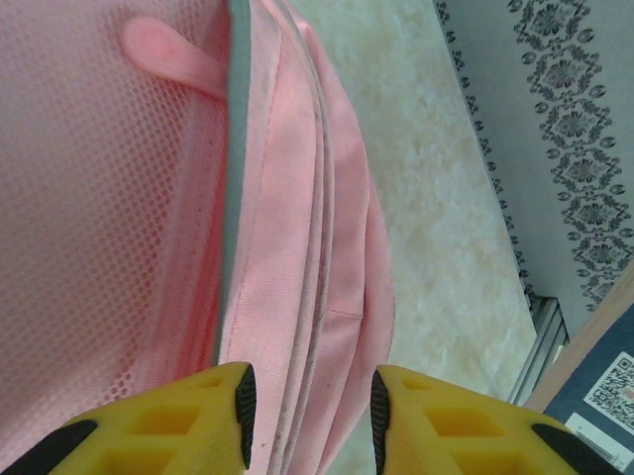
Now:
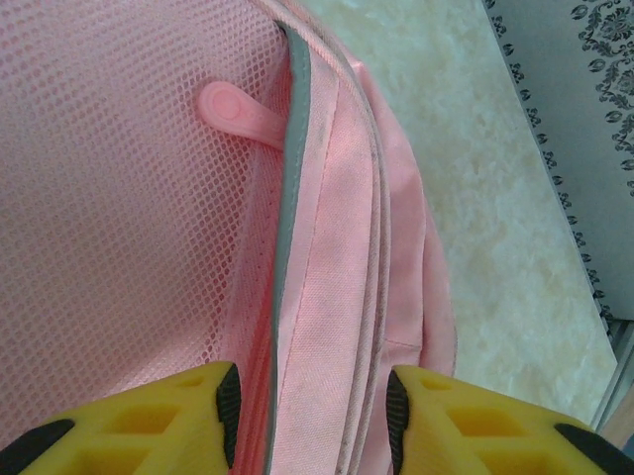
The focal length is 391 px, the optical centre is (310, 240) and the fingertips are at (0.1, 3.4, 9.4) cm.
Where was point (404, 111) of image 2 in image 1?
[349, 86]
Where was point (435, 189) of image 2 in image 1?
[378, 167]
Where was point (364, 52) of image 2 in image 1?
[310, 20]
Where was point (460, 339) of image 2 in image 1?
[398, 314]
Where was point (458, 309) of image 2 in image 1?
[397, 284]
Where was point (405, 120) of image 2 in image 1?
[350, 96]
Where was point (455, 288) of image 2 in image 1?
[395, 264]
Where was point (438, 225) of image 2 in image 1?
[380, 201]
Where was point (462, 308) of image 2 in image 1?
[401, 283]
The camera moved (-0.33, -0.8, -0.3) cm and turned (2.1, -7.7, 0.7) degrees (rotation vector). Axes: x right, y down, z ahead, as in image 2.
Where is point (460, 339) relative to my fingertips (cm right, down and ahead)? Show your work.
In image 1: (398, 314)
Lens distortion: small
With the camera's turn undone = (398, 314) rotated by (-2.1, 7.7, -0.7) degrees = (457, 331)
Shift in y = 331 - 339 = -8 px, too small to triangulate
Estimated depth ≈ 32.1 cm
Right of the camera = (x - centre x) × depth / focal length = (460 - 310) × 32.1 / 391 = 12.3 cm
Down from the camera = (y - centre y) × depth / focal length = (339 - 240) × 32.1 / 391 = 8.1 cm
From the fingertips = (right, down, depth) - fingertips = (12.3, 8.1, 32.1) - (0.1, 3.4, 9.4) = (12.2, 4.7, 22.7) cm
Between the fingers? no
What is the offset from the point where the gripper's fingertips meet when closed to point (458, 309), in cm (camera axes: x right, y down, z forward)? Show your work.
In image 1: (397, 284)
Lens distortion: small, but there's too little parallax to triangulate reliably
Estimated depth ≈ 32.4 cm
Right of the camera = (x - centre x) × depth / focal length = (458 - 310) × 32.4 / 391 = 12.3 cm
Down from the camera = (y - centre y) × depth / focal length = (309 - 240) × 32.4 / 391 = 5.7 cm
From the fingertips = (right, down, depth) - fingertips = (12.3, 5.7, 32.4) - (0.1, 3.4, 9.4) = (12.2, 2.3, 23.0) cm
Between the fingers? no
